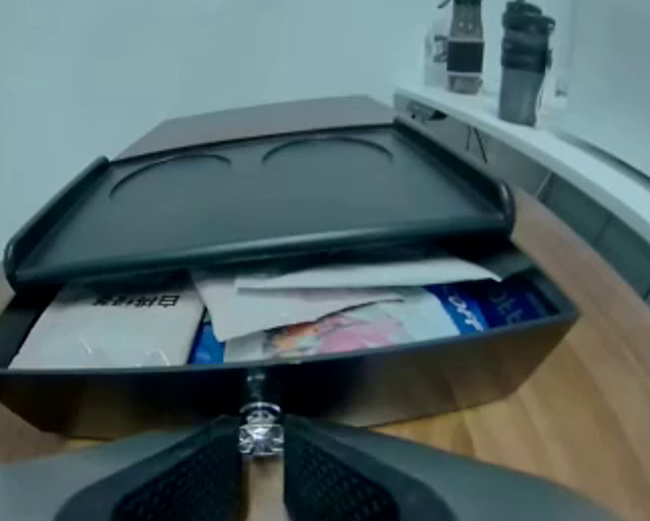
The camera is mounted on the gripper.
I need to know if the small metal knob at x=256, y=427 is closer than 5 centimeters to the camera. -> no
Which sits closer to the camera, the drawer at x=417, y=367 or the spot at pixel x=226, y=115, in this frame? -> the drawer at x=417, y=367
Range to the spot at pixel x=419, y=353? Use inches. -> about 4.4 inches
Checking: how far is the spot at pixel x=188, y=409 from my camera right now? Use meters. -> about 0.104 meters
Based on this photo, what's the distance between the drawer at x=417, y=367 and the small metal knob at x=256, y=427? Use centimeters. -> about 6.5 centimeters
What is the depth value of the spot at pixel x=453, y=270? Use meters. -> about 0.145 meters
